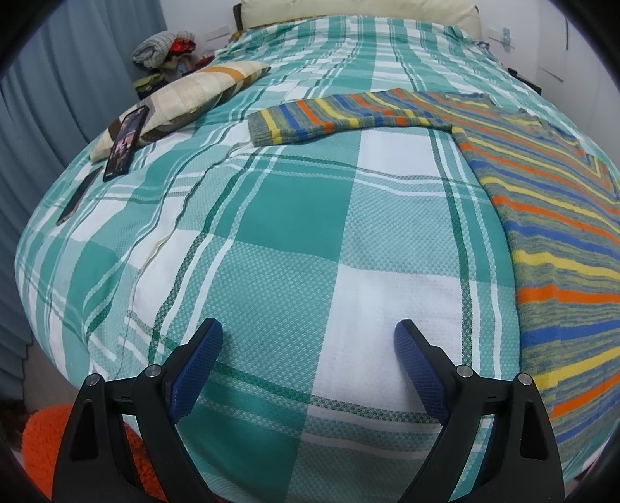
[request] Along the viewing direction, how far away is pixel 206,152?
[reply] It's roughly 0.238 m from the lens.
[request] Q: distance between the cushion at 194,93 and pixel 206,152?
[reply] Estimated: 0.186 m.
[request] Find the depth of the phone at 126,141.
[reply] I'd estimate 0.314 m.
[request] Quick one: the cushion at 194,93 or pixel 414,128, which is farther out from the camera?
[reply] The farther one is the cushion at 194,93.
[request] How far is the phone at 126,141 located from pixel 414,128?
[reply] approx 0.473 m
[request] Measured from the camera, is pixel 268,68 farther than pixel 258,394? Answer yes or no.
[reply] Yes
